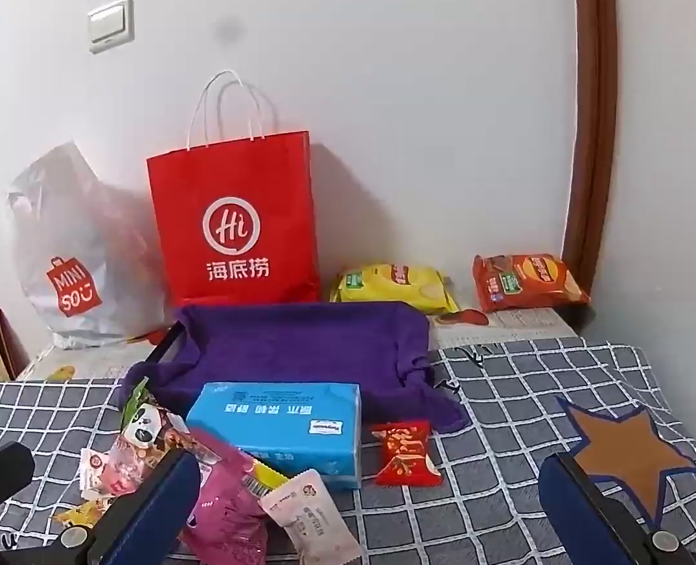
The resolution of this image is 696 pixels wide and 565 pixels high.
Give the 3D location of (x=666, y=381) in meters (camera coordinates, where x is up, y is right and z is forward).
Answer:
(-0.128, 0.468, 0.436)

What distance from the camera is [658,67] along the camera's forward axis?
1.275 ft

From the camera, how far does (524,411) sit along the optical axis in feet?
1.240

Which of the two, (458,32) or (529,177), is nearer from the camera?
(458,32)

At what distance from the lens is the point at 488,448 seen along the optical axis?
1.089ft

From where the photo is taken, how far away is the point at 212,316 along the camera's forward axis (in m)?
0.571

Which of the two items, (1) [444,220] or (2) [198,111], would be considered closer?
(2) [198,111]

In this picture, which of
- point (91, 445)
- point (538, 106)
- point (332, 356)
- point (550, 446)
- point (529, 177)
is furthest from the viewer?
point (529, 177)

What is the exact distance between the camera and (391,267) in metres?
0.646

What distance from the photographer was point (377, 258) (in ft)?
2.258

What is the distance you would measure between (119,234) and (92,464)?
0.363m

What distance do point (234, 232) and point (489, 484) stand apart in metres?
0.447

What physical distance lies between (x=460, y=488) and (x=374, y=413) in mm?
116

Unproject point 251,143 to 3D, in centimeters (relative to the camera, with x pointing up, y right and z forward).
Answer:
(18.5, -12.7, 49.6)

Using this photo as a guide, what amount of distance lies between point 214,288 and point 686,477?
2.117 feet

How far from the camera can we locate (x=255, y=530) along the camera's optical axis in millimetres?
240

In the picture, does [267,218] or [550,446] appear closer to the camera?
[550,446]

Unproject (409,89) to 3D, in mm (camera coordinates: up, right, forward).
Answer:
(307, 91, 573)

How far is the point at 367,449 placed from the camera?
35.0 cm

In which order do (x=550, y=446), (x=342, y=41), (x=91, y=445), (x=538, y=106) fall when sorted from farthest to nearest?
(x=538, y=106) > (x=342, y=41) > (x=91, y=445) > (x=550, y=446)

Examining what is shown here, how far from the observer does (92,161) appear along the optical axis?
583 mm

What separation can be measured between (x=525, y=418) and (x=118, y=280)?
0.571 metres

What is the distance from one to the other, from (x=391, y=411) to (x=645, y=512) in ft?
0.875
